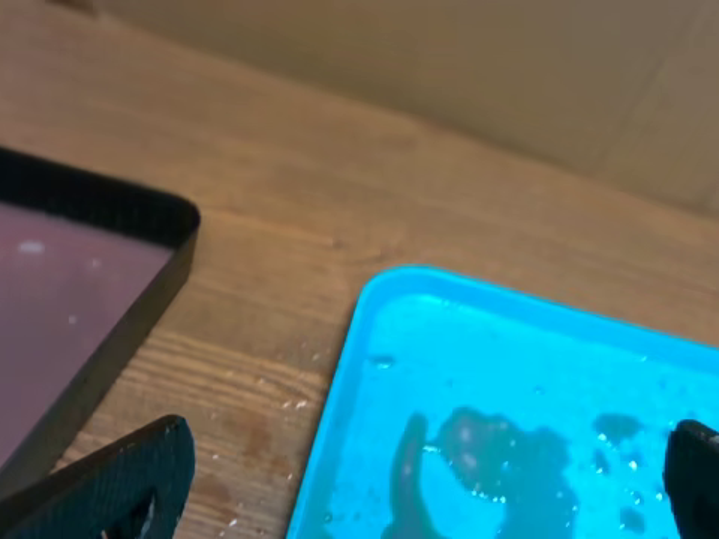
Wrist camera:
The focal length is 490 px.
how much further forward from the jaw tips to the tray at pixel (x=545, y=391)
about 17.1 cm

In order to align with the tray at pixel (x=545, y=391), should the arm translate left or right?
right

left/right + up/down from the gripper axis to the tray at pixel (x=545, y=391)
right by 7.3 cm; down by 13.1 cm

